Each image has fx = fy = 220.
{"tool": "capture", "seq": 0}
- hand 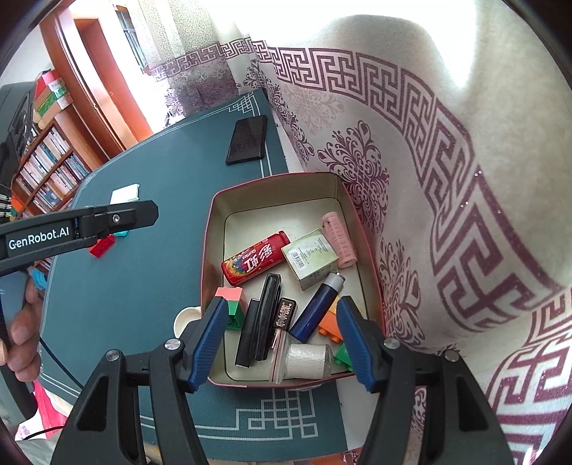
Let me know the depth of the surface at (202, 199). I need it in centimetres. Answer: 36.9
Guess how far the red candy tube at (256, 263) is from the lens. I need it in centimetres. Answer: 26.0
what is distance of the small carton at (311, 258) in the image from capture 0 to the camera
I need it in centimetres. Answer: 23.2
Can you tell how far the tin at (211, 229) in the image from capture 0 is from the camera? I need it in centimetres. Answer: 27.0
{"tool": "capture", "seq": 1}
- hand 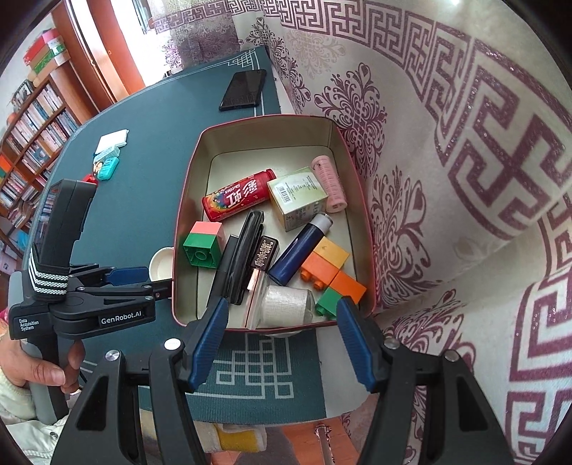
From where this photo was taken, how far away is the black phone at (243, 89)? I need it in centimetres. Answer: 35.9
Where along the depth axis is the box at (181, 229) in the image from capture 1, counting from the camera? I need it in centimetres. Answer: 20.2
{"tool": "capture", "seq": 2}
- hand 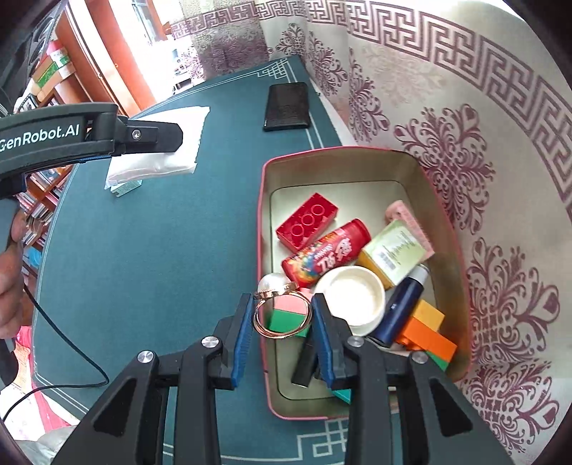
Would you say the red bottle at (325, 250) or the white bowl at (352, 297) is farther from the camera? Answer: red bottle
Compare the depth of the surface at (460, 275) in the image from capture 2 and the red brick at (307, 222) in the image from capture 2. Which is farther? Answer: red brick at (307, 222) in the image from capture 2
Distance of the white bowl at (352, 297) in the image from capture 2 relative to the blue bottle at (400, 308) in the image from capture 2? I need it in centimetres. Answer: 5.4
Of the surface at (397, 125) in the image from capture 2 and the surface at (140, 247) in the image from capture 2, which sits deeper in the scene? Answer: surface at (140, 247) in the image from capture 2
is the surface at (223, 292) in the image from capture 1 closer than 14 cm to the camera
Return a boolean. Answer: False
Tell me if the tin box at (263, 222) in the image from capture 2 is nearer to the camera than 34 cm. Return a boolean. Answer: True
